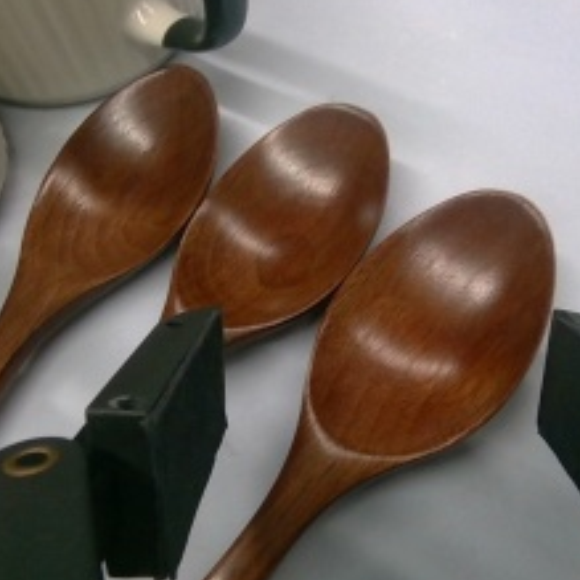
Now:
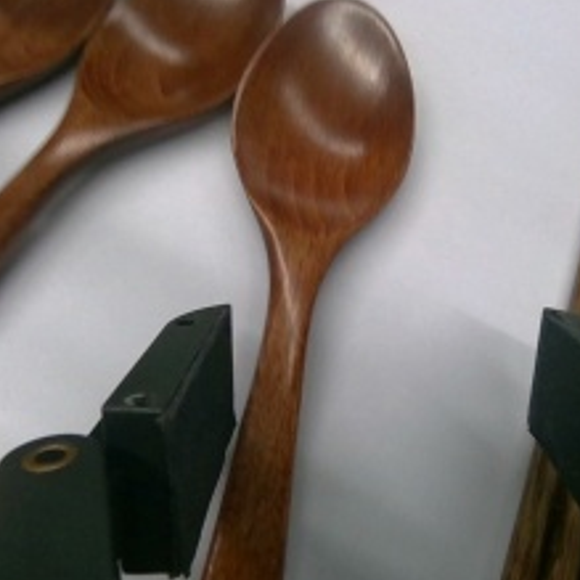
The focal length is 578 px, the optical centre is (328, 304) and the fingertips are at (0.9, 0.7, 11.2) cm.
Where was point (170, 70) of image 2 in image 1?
[267, 264]
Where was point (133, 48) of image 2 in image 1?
[225, 243]
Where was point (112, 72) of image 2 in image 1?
[207, 268]
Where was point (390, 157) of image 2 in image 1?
[499, 375]
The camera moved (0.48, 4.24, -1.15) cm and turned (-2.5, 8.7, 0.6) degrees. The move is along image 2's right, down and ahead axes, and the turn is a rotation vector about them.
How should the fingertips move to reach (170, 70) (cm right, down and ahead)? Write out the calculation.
In image 1: (267, 264)
Lens distortion: small
Without the rotation = (267, 264) rotated by (2.5, -8.7, -0.6) degrees = (175, 238)
Parallax in y = 238 - 70 = 168 px
Pixels from centre = 238 - 304 = -66 px
Depth = (focal length · move down - pixels from centre · move ahead) / parallax = (578 · 4.24 - (-66) · (-1.15)) / 168 = (2450.72 - 75.9) / 168 = 2374.82 / 168 = 14.1 cm
Right of the camera = (x - centre x) · depth / focal length = (170 - 328) · 14.1 / 578 = -3.9 cm
Down from the camera = (y - centre y) · depth / focal length = (70 - 304) · 14.1 / 578 = -5.7 cm
Offset = (right, down, depth) - fingertips = (-3.9, -5.7, 14.1) - (0.9, 0.7, 11.2) = (-4.8, -6.4, 2.9) cm
Between the fingers? no
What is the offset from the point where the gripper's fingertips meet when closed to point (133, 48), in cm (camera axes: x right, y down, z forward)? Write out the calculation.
In image 1: (225, 243)
Lens distortion: small
Without the rotation = (225, 243) rotated by (2.5, -8.7, -0.6) degrees = (129, 216)
Parallax in y = 216 - 48 = 168 px
Pixels from centre = 216 - 304 = -88 px
Depth = (focal length · move down - pixels from centre · move ahead) / parallax = (578 · 4.24 - (-88) · (-1.15)) / 168 = (2450.72 - 101.2) / 168 = 2349.52 / 168 = 14.0 cm
Right of the camera = (x - centre x) · depth / focal length = (133 - 328) · 14.0 / 578 = -4.7 cm
Down from the camera = (y - centre y) · depth / focal length = (48 - 304) · 14.0 / 578 = -6.2 cm
Offset = (right, down, depth) - fingertips = (-4.7, -6.2, 14.0) - (0.9, 0.7, 11.2) = (-5.6, -6.9, 2.8) cm
Between the fingers? no
